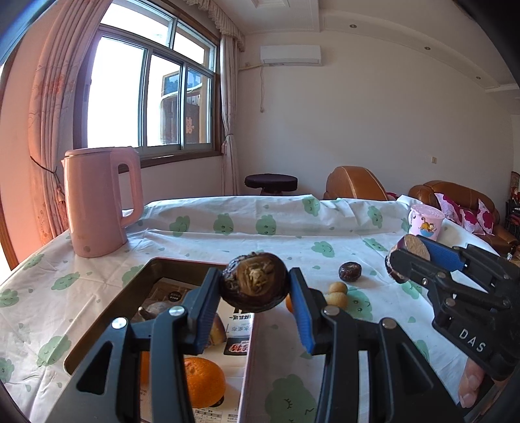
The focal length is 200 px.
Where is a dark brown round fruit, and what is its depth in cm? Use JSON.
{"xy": [257, 293], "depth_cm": 10.0}
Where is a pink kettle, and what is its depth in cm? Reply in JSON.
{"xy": [101, 202], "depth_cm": 30.0}
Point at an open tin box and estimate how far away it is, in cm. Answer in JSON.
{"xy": [182, 262], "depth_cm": 24.3}
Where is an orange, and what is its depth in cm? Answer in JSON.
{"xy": [203, 381], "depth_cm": 10.7}
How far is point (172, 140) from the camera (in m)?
1.622
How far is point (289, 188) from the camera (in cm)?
211.8
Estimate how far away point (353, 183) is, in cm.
128.1
